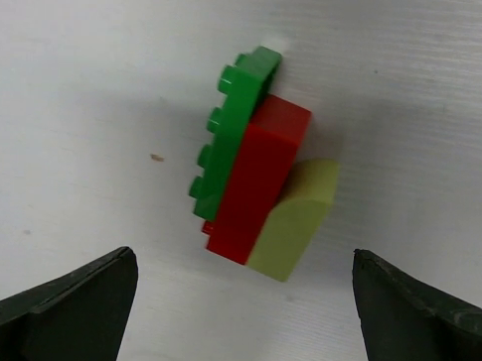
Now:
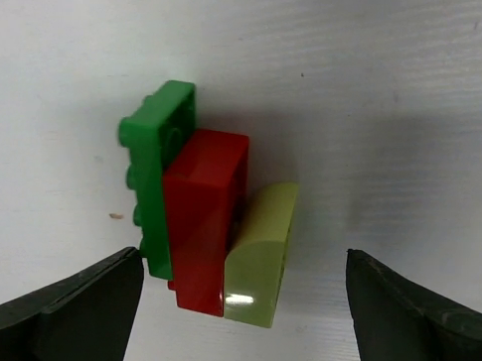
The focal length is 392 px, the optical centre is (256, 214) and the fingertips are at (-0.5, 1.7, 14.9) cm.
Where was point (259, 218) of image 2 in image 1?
[302, 184]
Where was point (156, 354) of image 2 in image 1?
[142, 302]
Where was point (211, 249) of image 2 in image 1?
[262, 199]
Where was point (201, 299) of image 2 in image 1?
[231, 244]
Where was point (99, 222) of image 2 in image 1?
[140, 160]
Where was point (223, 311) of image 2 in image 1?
[247, 260]
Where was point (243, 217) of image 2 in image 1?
[290, 180]
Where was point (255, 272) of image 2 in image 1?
[295, 226]
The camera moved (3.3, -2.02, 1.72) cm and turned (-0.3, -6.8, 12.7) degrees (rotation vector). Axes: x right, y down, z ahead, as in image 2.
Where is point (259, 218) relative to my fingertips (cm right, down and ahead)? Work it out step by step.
Same point in image 1: (302, 184)
Lens distortion: small
Corrected for the turn = (302, 184) rotated by (0.3, 6.8, -12.7) degrees = (342, 167)
Parallax in x = 342 − 259 = 83 px
Pixels from centre = 342 − 256 = 86 px
Depth = (focal length × move right − pixels from centre × move ahead) ÷ parallax = (392 × 3.3 − 86 × 1.72) ÷ 83 = (1293.6 − 147.92) ÷ 83 = 1145.68 ÷ 83 = 13.8 cm
Right of the camera = (x − centre x) × depth ÷ focal length = (259 − 256) × 13.8 ÷ 392 = 0.1 cm
Down from the camera = (y − centre y) × depth ÷ focal length = (218 − 214) × 13.8 ÷ 392 = 0.1 cm
From the fingertips = (right, down, depth) − fingertips = (0.1, 0.1, 13.8) − (-0.5, 1.7, 14.9) = (0.6, -1.6, -1.1) cm
Is that point where the fingertips would close? no
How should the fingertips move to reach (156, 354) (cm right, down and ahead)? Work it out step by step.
Same point in image 1: (142, 302)
Lens distortion: small
Corrected for the turn = (142, 302) rotated by (0.3, 6.8, -12.7) degrees = (212, 315)
Parallax in x = 212 − 156 = 56 px
Pixels from centre = 212 − 256 = -44 px
Depth = (focal length × move right − pixels from centre × move ahead) ÷ parallax = (392 × 3.3 − (-44) × 1.72) ÷ 56 = (1293.6 − (-75.68)) ÷ 56 = 1369.28 ÷ 56 = 24.5 cm
Right of the camera ≈ -6.3 cm
Down from the camera ≈ 8.9 cm
From the fingertips = (right, down, depth) − fingertips = (-6.3, 8.9, 24.5) − (-0.5, 1.7, 14.9) = (-5.8, 7.2, 9.6) cm
Is that point where the fingertips would close? no
